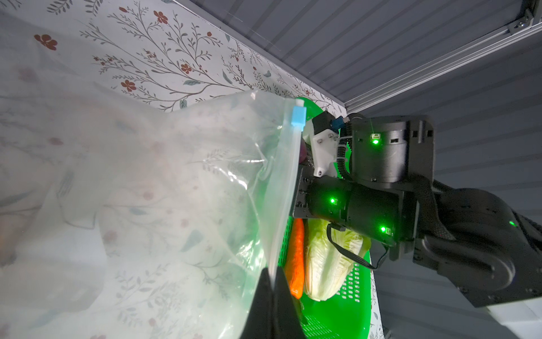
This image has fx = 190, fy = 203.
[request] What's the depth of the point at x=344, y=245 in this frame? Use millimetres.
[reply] 330 millimetres.
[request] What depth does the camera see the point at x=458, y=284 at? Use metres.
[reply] 0.152 metres.
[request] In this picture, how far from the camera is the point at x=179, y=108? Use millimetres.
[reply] 284 millimetres.
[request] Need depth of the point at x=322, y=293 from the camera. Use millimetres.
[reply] 327 millimetres.
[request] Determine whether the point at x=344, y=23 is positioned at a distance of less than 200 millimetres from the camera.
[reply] No.
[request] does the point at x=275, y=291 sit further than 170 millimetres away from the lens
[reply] No.
